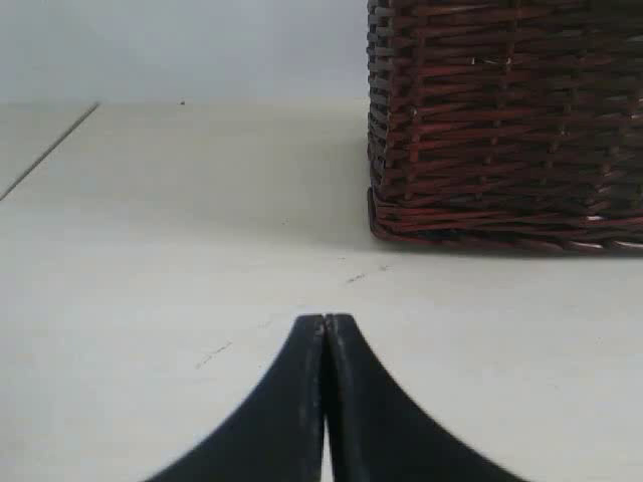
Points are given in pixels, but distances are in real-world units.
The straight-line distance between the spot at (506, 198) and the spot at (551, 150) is 0.047 meters.
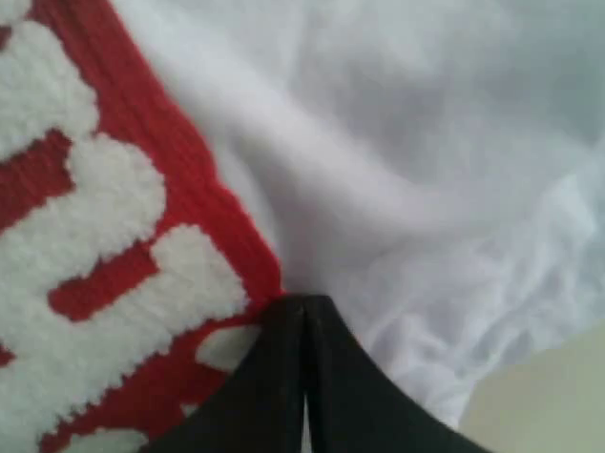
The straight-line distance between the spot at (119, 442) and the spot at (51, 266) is 0.043 meters.
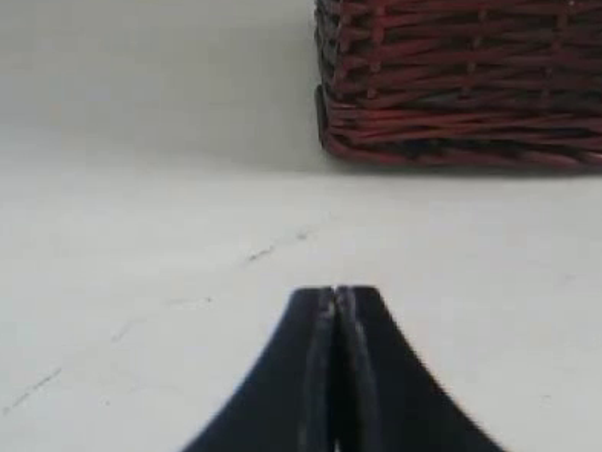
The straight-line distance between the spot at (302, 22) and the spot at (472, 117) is 0.237 meters.
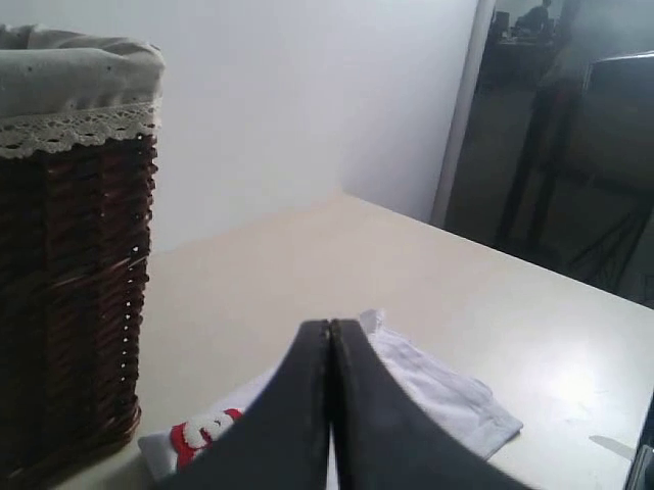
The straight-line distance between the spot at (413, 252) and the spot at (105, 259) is 0.644 meters.
